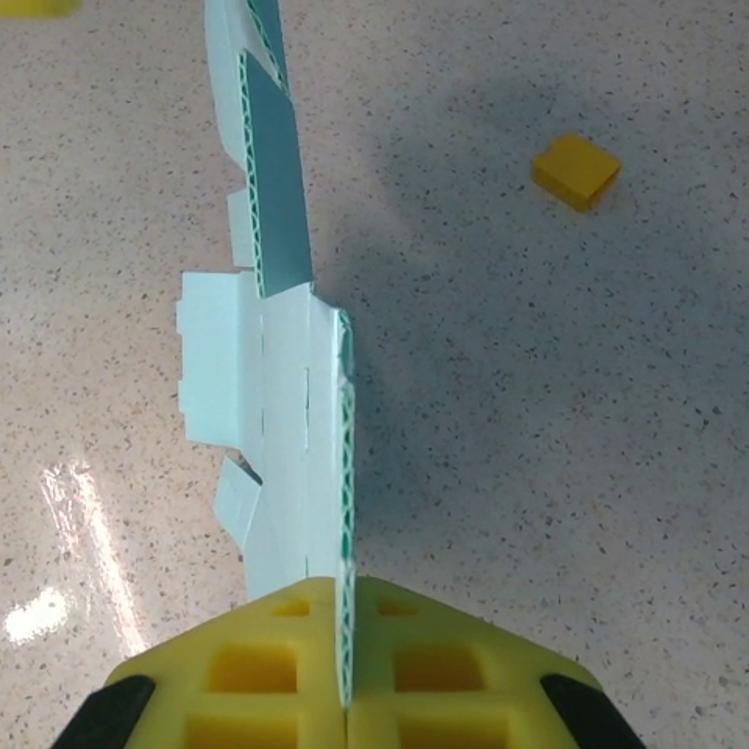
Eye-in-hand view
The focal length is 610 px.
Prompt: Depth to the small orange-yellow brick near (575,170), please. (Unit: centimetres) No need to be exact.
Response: 36 centimetres

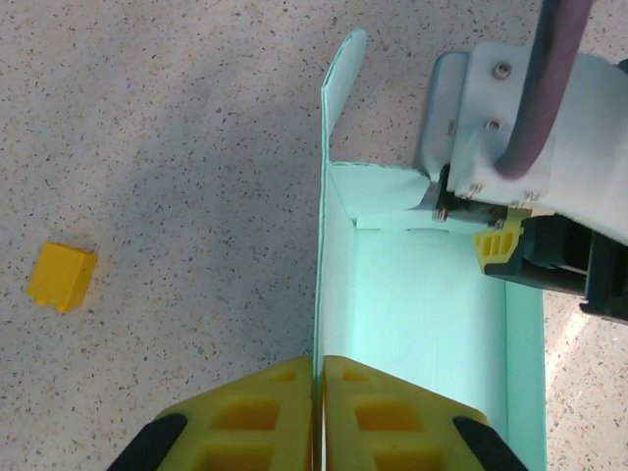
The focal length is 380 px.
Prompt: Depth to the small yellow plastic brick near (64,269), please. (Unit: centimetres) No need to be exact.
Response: 26 centimetres

